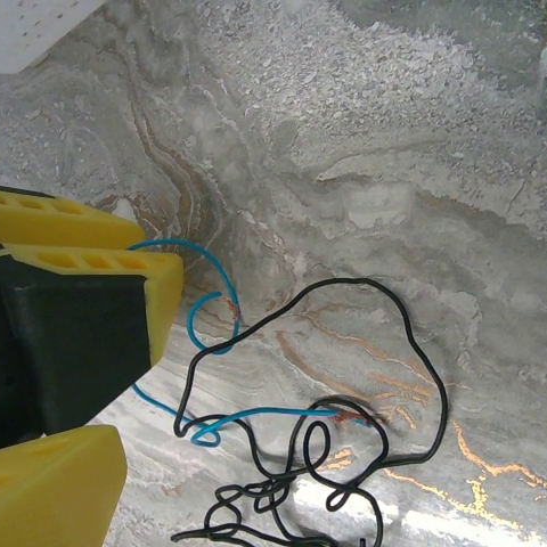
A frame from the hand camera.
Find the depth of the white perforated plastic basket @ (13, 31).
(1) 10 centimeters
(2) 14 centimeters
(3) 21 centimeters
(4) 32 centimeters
3

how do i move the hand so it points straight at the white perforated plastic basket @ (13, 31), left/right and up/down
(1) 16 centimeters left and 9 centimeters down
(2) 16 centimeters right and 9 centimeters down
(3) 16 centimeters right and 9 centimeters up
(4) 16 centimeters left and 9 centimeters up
4

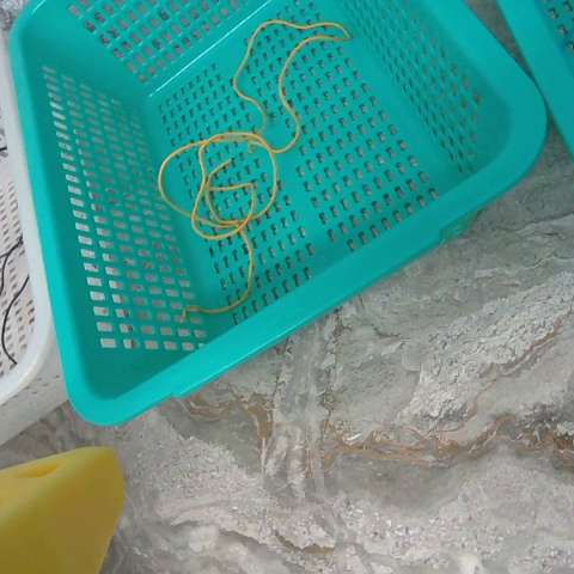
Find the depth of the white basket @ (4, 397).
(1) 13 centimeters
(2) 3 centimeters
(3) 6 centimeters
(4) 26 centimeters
4

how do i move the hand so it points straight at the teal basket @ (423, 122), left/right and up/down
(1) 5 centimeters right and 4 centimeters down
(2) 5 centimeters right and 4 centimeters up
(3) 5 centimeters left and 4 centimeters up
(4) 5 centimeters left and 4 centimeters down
2

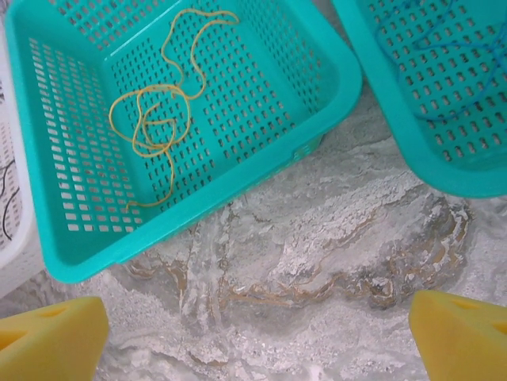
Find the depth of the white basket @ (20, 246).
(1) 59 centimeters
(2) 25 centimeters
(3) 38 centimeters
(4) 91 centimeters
2

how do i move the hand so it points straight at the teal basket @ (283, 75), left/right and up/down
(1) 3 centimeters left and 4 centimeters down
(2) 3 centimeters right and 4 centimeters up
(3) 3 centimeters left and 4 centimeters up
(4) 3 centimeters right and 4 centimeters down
2

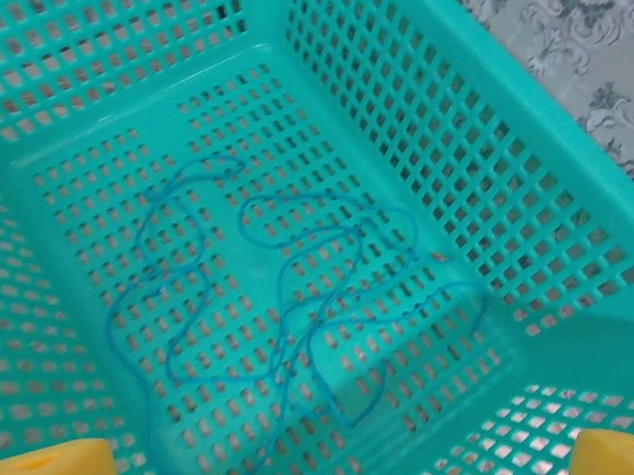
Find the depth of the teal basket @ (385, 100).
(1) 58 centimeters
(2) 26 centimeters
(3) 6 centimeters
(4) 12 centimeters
2

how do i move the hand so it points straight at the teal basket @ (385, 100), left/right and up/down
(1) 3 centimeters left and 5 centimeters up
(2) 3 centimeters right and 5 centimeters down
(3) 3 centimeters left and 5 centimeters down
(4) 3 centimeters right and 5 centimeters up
4

